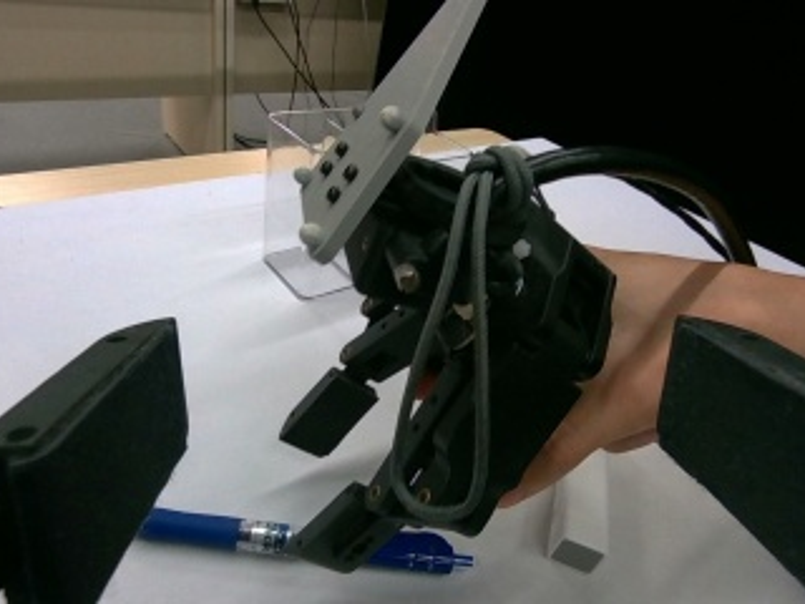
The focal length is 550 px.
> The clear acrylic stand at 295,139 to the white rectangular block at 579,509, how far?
The clear acrylic stand at 295,139 and the white rectangular block at 579,509 are 9.3 inches apart.
